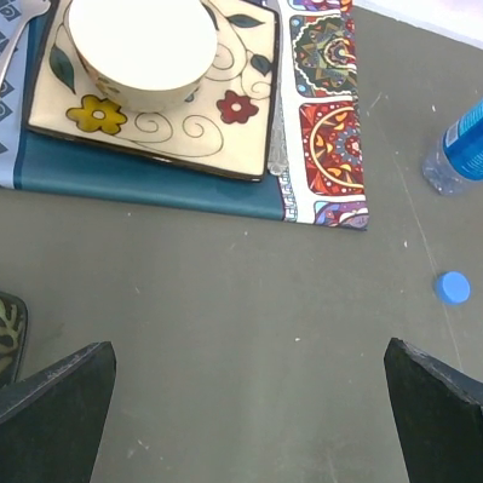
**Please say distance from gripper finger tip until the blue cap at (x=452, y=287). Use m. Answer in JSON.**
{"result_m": 0.382}

